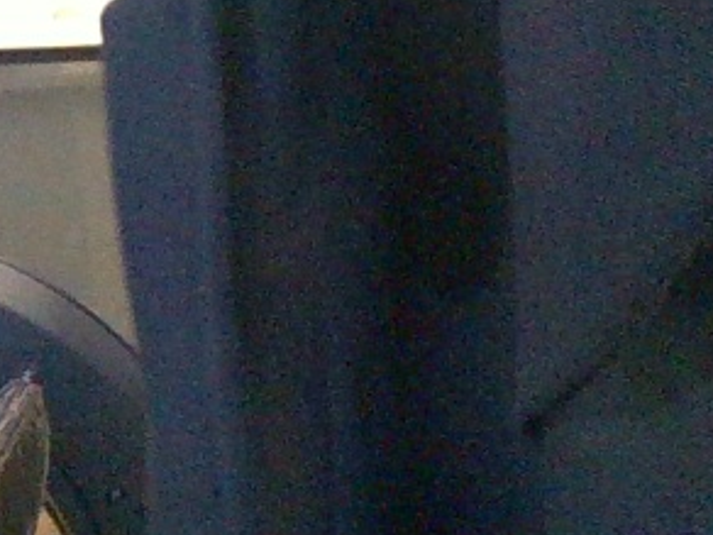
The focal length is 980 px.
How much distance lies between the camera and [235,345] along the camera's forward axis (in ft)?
0.70

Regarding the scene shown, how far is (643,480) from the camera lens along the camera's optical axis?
0.529 ft

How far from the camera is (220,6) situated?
203mm

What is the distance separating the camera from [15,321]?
1.888 feet

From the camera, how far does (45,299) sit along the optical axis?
1.944 feet

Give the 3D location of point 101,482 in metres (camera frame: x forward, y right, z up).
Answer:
(0.606, -0.156, -0.131)

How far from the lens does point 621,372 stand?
0.16 meters

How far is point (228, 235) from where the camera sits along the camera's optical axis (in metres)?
0.21

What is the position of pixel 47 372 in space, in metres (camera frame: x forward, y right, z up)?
(0.582, -0.184, -0.062)

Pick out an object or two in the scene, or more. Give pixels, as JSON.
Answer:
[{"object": "clothes", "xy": [658, 69]}]

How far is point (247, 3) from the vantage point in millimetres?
205
